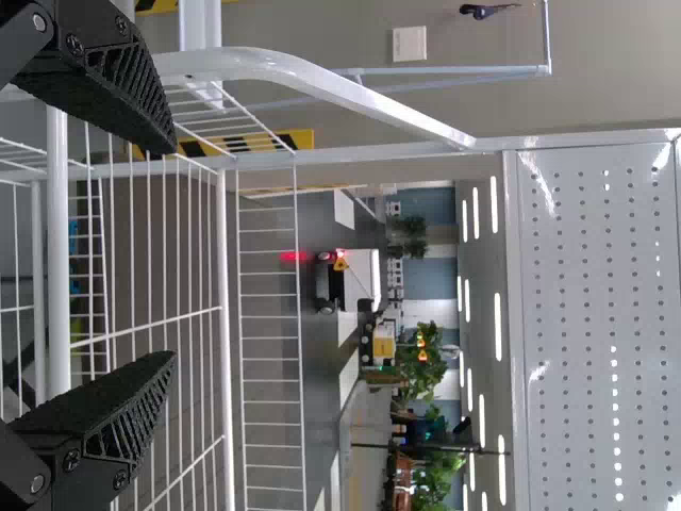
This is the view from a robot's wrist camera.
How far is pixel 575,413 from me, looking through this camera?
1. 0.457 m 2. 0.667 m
1

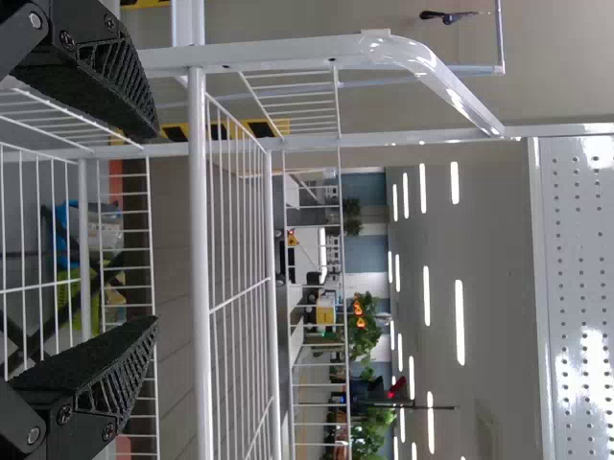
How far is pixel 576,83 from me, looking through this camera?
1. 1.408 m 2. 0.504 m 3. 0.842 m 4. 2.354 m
1

